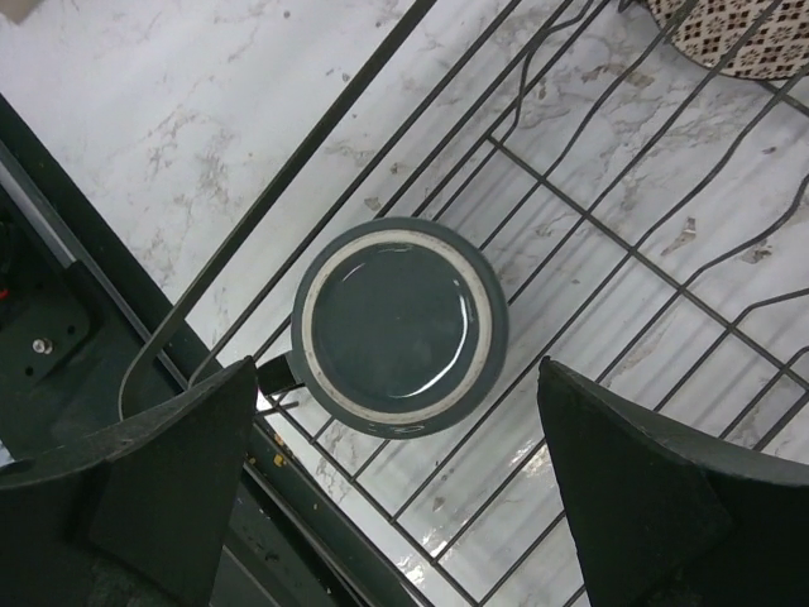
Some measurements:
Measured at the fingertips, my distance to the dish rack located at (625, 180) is 20.5 cm.
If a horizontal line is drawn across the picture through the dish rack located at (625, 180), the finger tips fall below it.
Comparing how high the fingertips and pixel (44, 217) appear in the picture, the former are lower.
